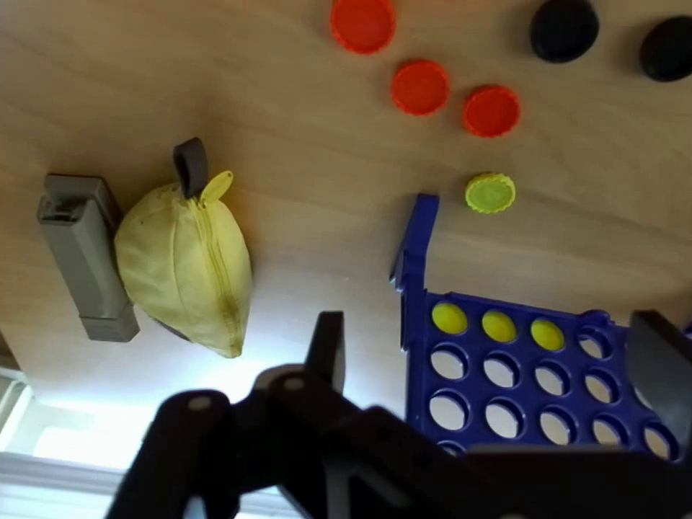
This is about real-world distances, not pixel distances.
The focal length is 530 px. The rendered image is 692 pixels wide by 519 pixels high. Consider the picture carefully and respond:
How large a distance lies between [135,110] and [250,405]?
0.867ft

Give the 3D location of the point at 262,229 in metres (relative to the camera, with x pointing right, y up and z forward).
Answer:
(-0.062, 0.022, 0.403)

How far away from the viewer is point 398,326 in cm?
49.4

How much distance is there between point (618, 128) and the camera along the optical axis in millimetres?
294

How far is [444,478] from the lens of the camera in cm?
7.9

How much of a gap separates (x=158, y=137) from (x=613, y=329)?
0.334 m

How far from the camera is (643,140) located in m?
0.298

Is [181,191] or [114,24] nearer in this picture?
[114,24]

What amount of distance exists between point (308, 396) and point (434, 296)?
0.846ft

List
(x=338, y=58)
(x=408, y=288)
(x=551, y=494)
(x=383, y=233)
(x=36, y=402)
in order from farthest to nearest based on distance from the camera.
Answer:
(x=36, y=402) > (x=383, y=233) > (x=408, y=288) > (x=338, y=58) > (x=551, y=494)

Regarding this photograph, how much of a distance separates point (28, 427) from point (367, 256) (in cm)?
68.3

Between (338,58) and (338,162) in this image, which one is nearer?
(338,58)

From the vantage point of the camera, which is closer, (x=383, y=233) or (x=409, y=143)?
(x=409, y=143)

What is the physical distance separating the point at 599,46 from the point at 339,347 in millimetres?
220

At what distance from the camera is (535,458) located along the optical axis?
0.298ft

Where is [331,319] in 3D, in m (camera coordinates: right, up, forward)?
(-0.004, -0.017, 0.149)

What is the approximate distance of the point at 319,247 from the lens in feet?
1.352

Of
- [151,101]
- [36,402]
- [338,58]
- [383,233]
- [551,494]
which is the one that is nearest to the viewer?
[551,494]

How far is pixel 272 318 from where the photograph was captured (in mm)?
505

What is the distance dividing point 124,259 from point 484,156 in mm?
256

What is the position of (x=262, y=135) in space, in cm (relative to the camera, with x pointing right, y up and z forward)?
(-5.1, 7.6, 33.0)

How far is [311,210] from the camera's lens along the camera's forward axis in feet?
1.243

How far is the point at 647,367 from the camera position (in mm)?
140
